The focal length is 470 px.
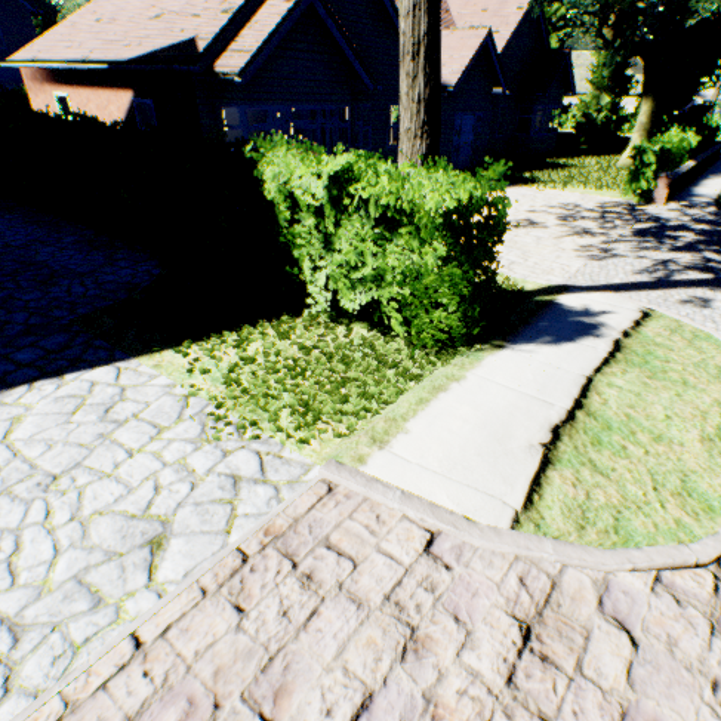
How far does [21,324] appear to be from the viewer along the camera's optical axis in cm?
705

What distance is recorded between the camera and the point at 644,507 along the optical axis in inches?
146

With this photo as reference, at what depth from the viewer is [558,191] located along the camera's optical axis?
54.5 ft

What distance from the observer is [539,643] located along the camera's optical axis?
289 cm

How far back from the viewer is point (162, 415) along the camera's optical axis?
5.14m

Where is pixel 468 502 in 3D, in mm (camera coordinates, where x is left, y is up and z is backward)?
(-899, -1165, -3837)

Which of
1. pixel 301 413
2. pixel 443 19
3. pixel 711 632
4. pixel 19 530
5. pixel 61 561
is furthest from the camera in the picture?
pixel 443 19

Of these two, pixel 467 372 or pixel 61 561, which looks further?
pixel 467 372

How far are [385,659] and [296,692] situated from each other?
0.53 m

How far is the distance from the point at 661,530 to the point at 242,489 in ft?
11.2

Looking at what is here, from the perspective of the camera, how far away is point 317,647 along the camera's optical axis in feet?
9.70

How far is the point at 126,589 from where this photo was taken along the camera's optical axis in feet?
11.2

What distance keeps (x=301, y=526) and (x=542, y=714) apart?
2.02 m

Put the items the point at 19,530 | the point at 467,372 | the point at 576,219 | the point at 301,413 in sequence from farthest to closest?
the point at 576,219, the point at 467,372, the point at 301,413, the point at 19,530

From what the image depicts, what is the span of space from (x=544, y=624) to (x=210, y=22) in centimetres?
1469

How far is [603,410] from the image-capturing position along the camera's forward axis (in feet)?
16.0

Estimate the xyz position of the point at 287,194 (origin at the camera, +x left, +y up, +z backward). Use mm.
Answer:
(957, 2255, -6521)

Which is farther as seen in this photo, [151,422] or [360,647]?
[151,422]

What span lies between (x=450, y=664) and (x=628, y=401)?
139 inches

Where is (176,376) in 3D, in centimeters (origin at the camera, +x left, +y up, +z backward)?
(212, -19, -580)

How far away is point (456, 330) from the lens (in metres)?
5.84

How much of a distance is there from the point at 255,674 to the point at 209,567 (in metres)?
0.88

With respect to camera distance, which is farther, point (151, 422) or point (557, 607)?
point (151, 422)
